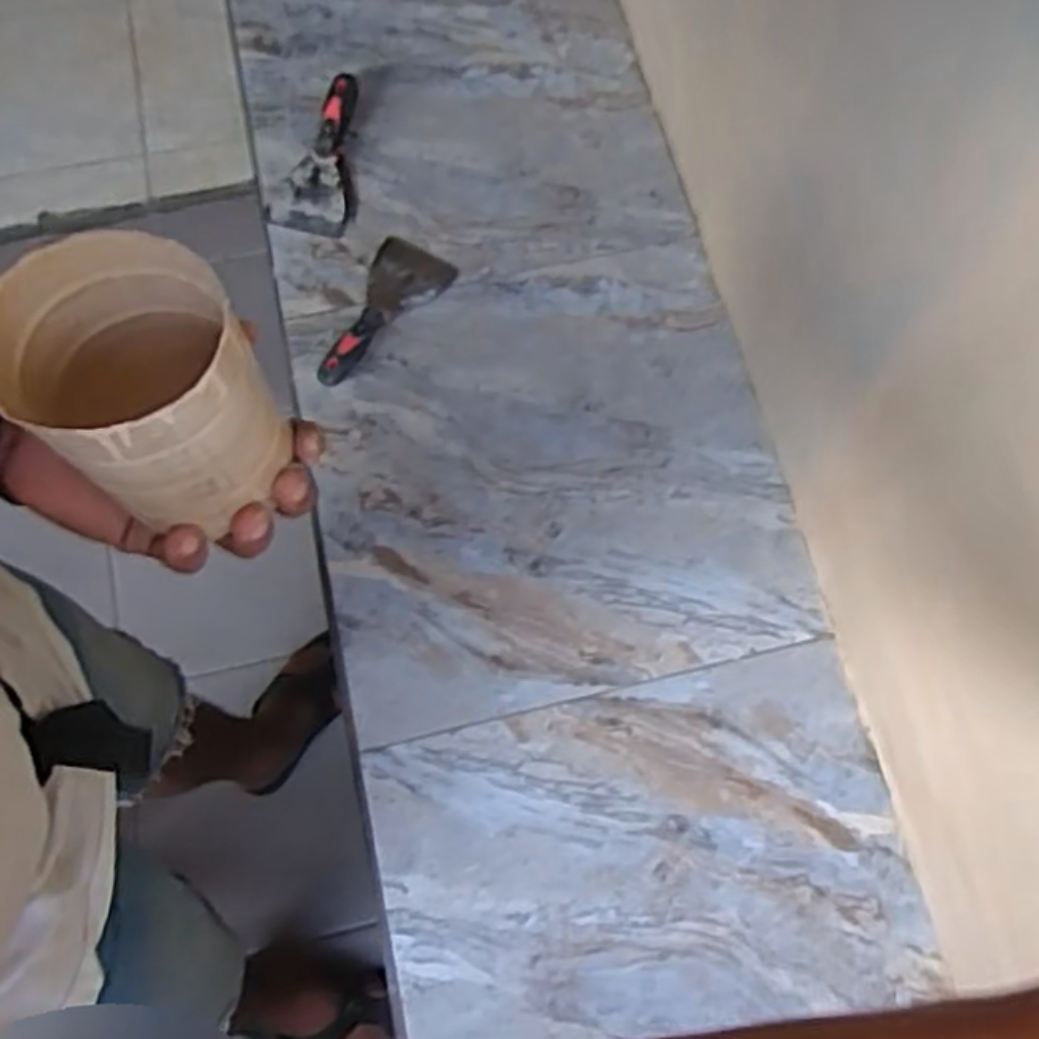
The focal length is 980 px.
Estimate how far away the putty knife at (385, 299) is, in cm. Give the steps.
Edge pixels: (403, 239), (328, 387)
Real size across the line of sight: about 18.8 cm
Size in pixels = sqrt((403 - 328)^2 + (387 - 239)^2) = 166 px
Depth = focal length * real size / size in pixels = 980 * 18.8 / 166 = 111.0 cm
